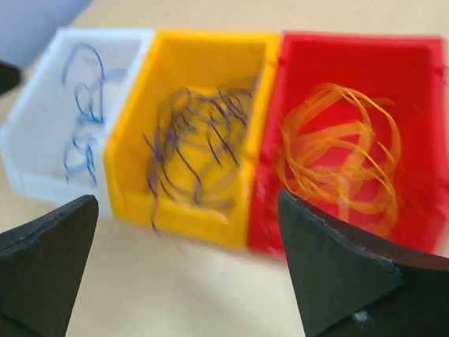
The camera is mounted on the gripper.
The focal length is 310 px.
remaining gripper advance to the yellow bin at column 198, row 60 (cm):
21
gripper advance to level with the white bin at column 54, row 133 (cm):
17
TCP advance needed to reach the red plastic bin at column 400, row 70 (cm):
14
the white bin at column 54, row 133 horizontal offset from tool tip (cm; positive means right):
-16
